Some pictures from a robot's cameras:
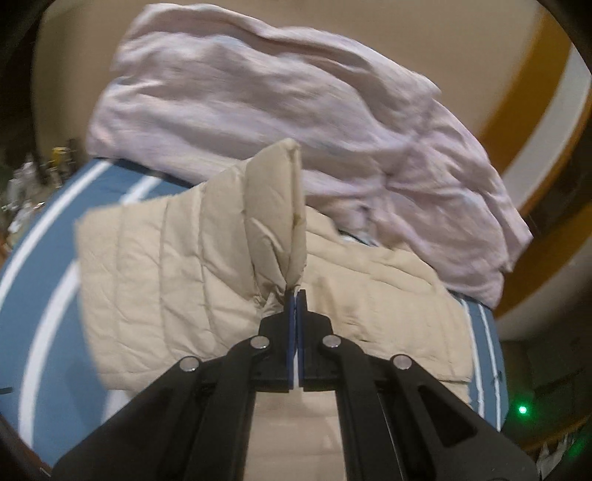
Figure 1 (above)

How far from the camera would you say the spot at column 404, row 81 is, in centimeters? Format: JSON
{"answer_cm": 29}

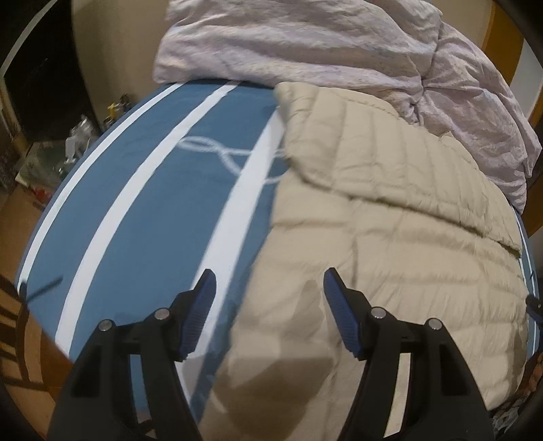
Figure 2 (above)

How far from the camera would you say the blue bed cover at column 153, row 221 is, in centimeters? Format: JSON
{"answer_cm": 18}

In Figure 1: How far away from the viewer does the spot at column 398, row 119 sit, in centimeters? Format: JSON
{"answer_cm": 33}

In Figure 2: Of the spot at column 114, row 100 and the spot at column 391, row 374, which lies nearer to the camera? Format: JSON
{"answer": "spot at column 391, row 374"}

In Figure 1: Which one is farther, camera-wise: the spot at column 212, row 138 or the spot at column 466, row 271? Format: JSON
{"answer": "spot at column 466, row 271"}

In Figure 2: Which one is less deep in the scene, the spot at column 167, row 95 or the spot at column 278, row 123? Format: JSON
{"answer": "spot at column 278, row 123"}

